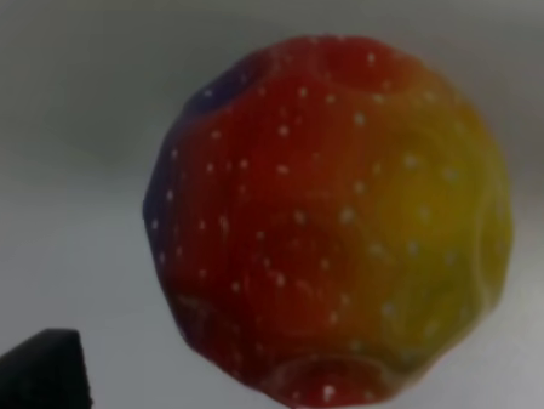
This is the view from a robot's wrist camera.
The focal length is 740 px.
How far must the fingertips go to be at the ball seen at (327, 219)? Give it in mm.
33 mm
